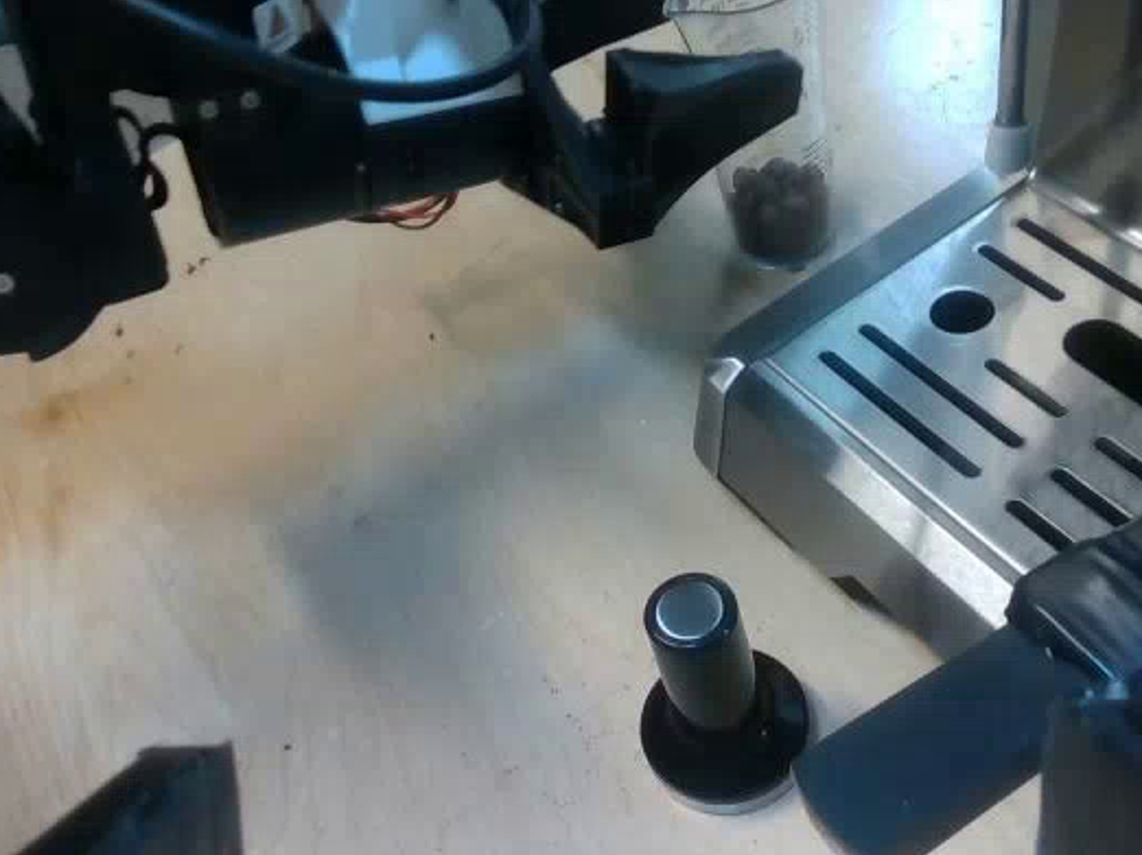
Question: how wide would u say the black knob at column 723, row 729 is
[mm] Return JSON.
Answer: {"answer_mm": 44}

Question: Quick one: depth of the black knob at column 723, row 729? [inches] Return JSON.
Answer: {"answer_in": 14.7}

